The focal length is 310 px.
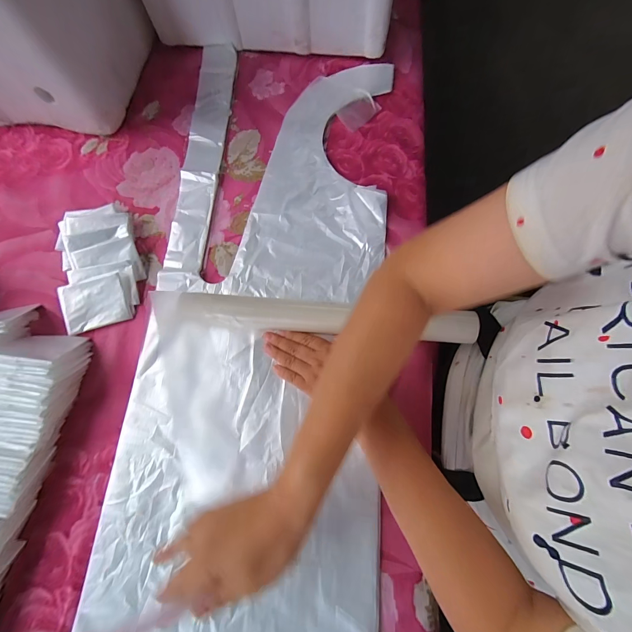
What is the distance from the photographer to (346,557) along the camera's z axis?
33.3 cm

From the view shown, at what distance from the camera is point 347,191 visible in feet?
1.474

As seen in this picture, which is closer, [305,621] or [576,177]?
[576,177]

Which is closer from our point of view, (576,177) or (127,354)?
(576,177)

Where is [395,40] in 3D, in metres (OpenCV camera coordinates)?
(0.136, -0.469, 0.531)

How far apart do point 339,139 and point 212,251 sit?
26.5cm

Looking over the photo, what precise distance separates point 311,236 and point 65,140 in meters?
0.437

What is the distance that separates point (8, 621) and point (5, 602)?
0.018 metres

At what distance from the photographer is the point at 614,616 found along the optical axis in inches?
6.29

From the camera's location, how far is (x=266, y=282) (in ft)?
1.390

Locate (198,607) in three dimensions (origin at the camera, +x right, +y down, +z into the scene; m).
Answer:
(-0.087, 0.216, 0.231)

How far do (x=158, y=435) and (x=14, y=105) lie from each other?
20.91 inches

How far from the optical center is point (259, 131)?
0.497 metres

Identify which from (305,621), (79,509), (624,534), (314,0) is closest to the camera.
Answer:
(624,534)

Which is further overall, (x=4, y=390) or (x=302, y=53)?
(x=302, y=53)

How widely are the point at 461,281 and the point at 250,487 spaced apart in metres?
0.308

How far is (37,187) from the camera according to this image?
483 millimetres

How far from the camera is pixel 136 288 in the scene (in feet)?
1.400

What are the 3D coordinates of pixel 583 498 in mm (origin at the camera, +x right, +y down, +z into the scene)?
(160, 109, 187)

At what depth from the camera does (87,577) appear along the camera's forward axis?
332 mm

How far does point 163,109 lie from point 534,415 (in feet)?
2.137

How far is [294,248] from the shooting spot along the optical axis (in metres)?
0.435

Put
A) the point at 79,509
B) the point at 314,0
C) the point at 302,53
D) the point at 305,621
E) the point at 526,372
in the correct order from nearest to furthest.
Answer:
the point at 526,372, the point at 305,621, the point at 79,509, the point at 314,0, the point at 302,53
